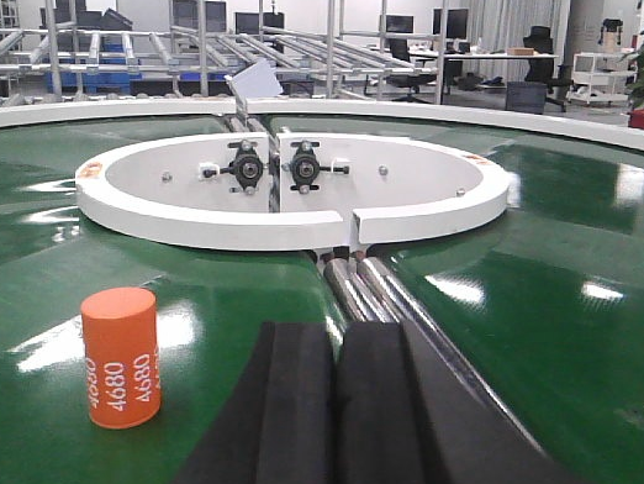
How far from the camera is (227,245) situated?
669 millimetres

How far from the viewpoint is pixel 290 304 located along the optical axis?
0.569 meters

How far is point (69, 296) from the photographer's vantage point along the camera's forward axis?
1.875 feet

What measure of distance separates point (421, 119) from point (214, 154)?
2.260ft

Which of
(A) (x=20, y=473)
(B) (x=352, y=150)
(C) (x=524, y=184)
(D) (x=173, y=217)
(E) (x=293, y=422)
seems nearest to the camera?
(E) (x=293, y=422)

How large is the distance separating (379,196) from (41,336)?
0.744 m

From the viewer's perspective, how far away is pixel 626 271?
0.660 meters

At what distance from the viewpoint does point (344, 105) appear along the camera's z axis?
5.405 ft

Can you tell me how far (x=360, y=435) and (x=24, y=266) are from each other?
625 mm

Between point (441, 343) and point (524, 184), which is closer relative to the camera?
point (441, 343)

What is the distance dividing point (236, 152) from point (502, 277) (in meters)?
0.638

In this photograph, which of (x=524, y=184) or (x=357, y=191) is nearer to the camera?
(x=524, y=184)

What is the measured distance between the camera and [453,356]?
19.30 inches

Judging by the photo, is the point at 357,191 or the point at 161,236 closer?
the point at 161,236

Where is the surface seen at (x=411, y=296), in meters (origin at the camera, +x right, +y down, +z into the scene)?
(0.086, 0.053, 0.588)

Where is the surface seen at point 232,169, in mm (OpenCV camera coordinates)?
(-165, -134, 1124)

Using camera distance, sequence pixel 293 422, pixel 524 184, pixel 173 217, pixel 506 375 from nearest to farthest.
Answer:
pixel 293 422 → pixel 506 375 → pixel 173 217 → pixel 524 184

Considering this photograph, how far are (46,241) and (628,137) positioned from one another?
1.162m

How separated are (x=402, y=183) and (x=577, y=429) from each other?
0.745 meters

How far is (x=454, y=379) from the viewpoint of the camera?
106 mm

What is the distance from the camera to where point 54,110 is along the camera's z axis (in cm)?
141.1

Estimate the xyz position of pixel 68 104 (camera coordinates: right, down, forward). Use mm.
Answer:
(-595, -325, 1440)

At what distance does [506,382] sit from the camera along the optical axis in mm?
459
